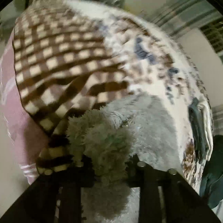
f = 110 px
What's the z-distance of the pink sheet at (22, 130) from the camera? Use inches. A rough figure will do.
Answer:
3 in
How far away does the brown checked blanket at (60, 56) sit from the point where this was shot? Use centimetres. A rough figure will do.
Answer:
13 cm
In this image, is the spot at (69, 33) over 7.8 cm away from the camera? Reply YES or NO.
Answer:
YES
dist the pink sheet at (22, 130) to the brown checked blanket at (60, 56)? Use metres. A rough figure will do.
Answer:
0.12 m
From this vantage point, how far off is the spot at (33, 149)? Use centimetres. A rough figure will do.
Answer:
9 cm
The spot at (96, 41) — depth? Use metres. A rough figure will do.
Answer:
0.19 m
